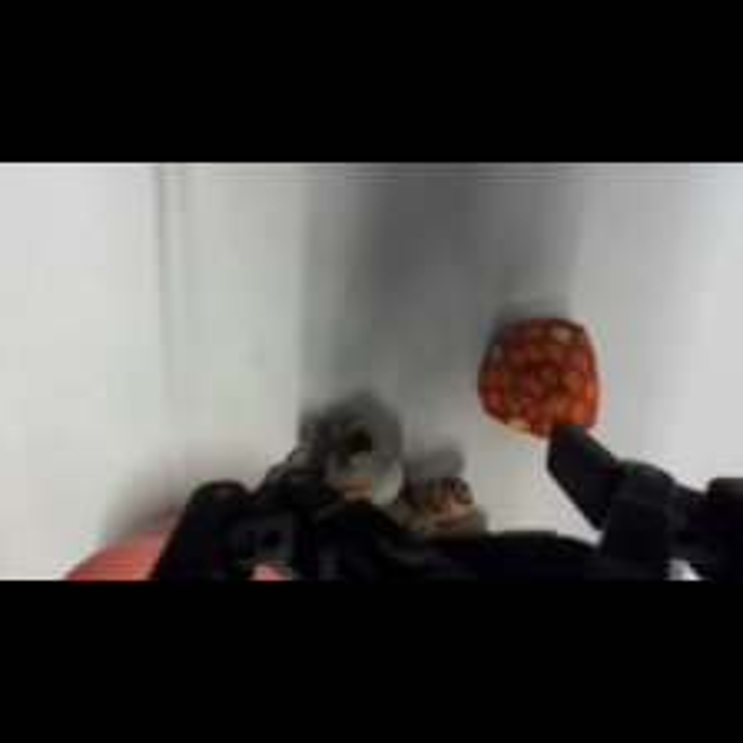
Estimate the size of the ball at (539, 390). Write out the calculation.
Physical span ≈ 6.7 cm
Endpoints: (539, 320), (539, 436)
Span in pixels = 436 − 320 = 116 px
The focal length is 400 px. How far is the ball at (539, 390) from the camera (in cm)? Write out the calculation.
Depth = focal length × physical span ÷ span in pixels = 400 × 6.7 ÷ 116 = 23.1 cm
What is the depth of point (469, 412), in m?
0.269
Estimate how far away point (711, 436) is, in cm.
27.1
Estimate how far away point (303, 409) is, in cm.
27.0
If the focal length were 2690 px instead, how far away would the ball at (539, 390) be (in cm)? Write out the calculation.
Depth = focal length × physical span ÷ span in pixels = 2690 × 6.7 ÷ 116 = 155.4 cm
